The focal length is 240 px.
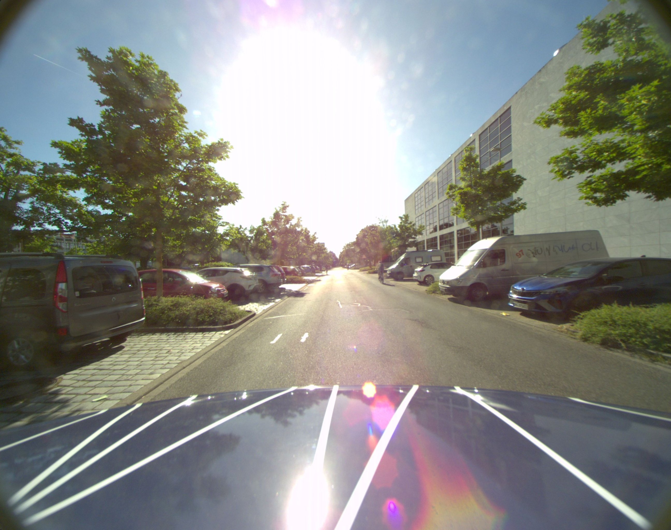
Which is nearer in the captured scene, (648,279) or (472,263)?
(648,279)

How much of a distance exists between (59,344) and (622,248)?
22.0 m

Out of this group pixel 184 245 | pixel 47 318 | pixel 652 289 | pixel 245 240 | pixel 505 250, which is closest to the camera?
pixel 47 318

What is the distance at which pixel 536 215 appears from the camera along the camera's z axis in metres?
18.3

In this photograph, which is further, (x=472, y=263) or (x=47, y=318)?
(x=472, y=263)

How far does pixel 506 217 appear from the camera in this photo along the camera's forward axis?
11.1m

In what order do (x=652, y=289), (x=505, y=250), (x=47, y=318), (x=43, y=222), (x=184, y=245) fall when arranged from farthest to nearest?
(x=184, y=245) > (x=43, y=222) > (x=505, y=250) > (x=652, y=289) > (x=47, y=318)

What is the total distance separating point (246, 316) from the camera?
7597mm

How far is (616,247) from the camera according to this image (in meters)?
13.2

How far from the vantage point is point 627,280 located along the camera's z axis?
543 centimetres

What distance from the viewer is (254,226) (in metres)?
40.7

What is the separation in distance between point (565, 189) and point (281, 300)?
65.2 feet

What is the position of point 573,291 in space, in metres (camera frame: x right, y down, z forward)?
(5.46, 0.55, 5.43)

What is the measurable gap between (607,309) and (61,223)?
57.7ft

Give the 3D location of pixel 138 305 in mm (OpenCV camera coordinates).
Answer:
(-4345, 826, 5174)

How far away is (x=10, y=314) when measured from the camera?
3548 millimetres

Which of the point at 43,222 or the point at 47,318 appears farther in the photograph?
the point at 43,222

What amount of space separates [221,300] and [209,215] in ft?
10.8

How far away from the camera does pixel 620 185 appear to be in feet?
16.3

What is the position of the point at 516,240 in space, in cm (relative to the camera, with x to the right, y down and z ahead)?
(663, -99, 869)

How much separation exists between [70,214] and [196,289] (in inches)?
264

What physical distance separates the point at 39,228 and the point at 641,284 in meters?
19.3

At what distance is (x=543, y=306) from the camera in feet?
18.7
